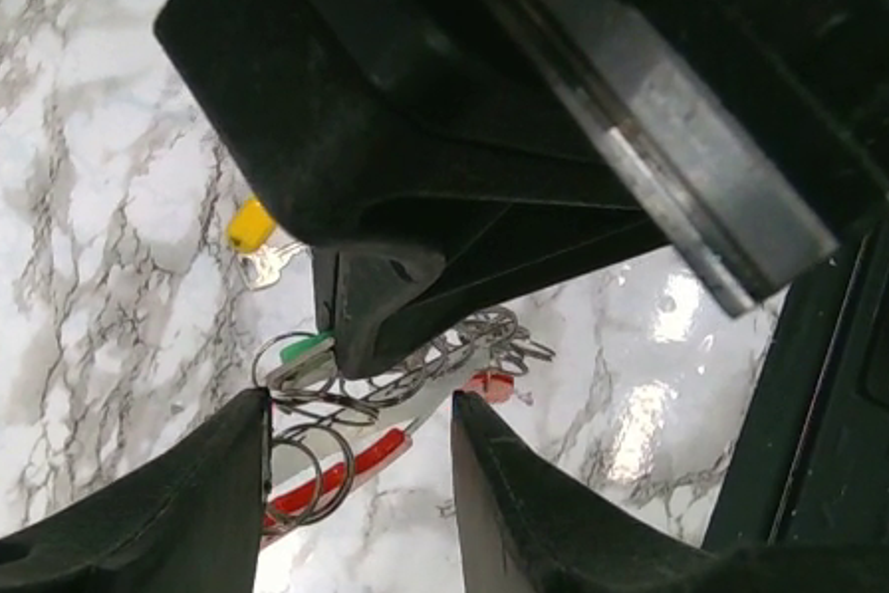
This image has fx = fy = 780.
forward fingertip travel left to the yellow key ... 8.6 inches
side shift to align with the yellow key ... 2.7 inches left
